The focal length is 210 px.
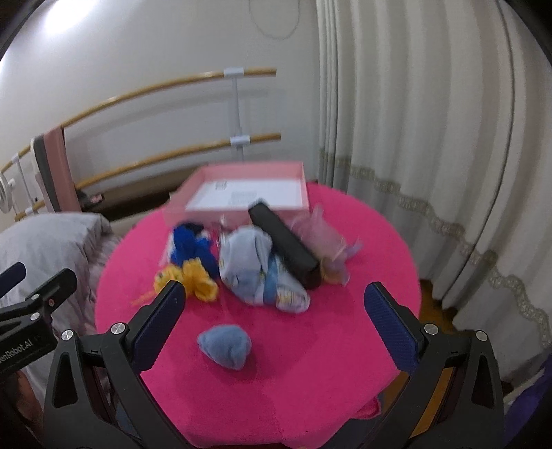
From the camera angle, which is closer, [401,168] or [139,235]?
[139,235]

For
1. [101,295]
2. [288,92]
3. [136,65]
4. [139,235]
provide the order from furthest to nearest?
[288,92] → [136,65] → [139,235] → [101,295]

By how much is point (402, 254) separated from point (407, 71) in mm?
1118

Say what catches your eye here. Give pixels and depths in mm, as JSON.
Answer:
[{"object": "open pink box", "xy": [242, 193], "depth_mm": 549}, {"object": "black oblong case", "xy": [286, 249], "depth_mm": 282}, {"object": "hot-pink cloth", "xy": [311, 380], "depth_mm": 191}, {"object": "pinkish gauze pouch", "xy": [321, 238], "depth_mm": 274}]

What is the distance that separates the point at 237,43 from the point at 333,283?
1.83 m

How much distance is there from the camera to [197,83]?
51.77 inches

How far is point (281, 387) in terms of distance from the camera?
0.19 m

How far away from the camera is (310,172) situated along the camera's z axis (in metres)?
2.25

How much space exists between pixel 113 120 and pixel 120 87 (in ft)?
0.87

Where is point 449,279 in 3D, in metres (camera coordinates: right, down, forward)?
(0.980, 0.323, 0.854)

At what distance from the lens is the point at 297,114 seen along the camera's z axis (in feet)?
5.97

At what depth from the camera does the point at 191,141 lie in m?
1.57

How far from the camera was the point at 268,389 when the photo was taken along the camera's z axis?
0.606 ft

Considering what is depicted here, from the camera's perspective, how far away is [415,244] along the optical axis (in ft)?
3.71

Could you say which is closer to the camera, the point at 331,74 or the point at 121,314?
the point at 121,314

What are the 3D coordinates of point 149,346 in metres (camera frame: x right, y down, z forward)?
(-0.053, 0.054, 0.069)

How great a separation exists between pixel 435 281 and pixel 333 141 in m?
1.31

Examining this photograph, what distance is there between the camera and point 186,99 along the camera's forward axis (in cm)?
136.2
